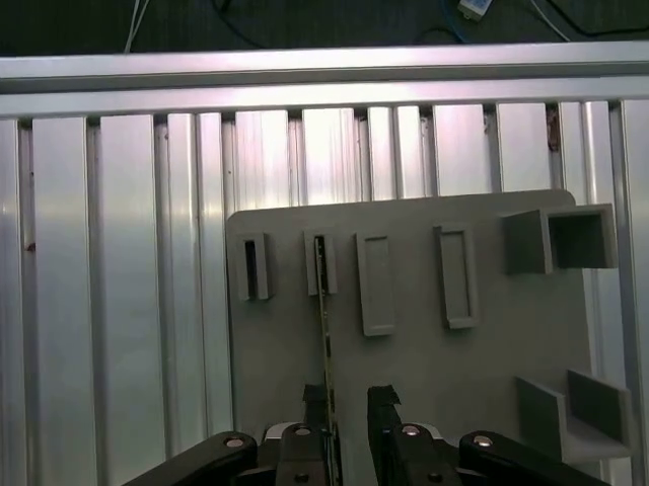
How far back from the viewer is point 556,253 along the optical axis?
0.778ft

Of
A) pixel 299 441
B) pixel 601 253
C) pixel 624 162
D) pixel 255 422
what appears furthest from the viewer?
pixel 624 162

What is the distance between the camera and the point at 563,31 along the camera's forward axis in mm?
1126

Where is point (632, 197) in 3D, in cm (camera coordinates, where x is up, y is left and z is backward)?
(3.2, -19.2, -24.7)

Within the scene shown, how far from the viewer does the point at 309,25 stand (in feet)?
3.59

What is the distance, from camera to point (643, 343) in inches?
9.55

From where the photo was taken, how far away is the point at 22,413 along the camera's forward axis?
0.23m

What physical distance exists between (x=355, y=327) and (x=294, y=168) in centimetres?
10.1

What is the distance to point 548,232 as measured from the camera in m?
0.20

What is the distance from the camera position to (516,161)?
0.803 feet

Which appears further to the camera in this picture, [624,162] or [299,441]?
[624,162]

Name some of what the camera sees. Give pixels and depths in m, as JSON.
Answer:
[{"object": "grey tray", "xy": [486, 344], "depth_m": 0.232}]

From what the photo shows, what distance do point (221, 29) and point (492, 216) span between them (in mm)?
1096

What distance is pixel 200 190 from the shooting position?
0.783 feet

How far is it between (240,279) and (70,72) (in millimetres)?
163

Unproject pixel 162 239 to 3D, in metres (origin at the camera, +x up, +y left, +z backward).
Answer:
(0.006, 0.095, -0.238)

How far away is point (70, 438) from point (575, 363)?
297 mm

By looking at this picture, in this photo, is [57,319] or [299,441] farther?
[57,319]
